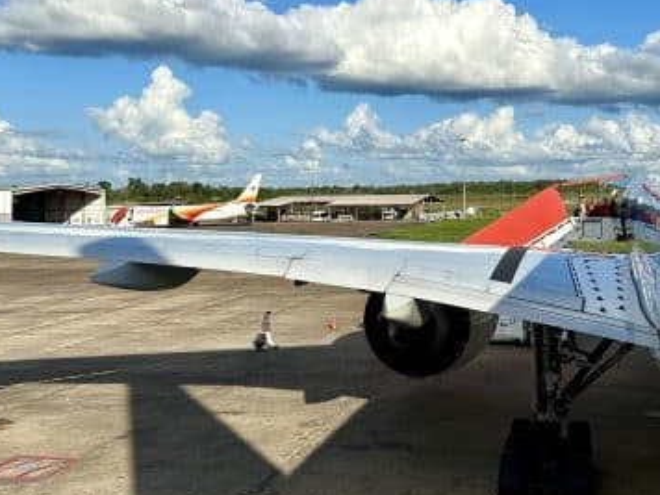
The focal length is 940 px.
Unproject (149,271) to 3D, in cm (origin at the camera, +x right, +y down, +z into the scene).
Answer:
(-227, 30, 1191)

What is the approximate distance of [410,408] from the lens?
14373mm

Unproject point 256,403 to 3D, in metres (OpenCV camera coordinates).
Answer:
(-1.16, 2.49, 15.01)

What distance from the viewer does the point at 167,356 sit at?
1971 centimetres

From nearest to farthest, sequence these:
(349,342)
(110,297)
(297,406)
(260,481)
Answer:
(260,481) → (297,406) → (349,342) → (110,297)

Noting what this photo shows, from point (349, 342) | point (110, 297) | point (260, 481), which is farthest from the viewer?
point (110, 297)

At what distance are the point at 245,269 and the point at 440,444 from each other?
3545mm

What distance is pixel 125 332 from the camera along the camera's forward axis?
77.2 feet

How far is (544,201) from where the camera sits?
65.1 ft

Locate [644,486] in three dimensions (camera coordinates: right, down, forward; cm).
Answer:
(357, 272, 1050)

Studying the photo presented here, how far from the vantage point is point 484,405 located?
14.6 m

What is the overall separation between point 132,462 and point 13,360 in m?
8.75

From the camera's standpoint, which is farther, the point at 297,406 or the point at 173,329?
the point at 173,329

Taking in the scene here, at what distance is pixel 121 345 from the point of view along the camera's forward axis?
2143 centimetres

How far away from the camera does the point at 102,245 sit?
1231 centimetres

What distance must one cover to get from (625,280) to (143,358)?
11.4 m

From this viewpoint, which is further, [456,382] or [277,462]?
[456,382]

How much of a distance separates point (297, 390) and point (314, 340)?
18.9ft

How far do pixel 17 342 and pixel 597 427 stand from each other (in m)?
14.3

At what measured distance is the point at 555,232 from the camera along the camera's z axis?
68.9ft

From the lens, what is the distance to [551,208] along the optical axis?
19714 millimetres

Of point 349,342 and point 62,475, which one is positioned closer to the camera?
point 62,475

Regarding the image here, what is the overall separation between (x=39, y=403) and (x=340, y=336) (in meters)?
8.39
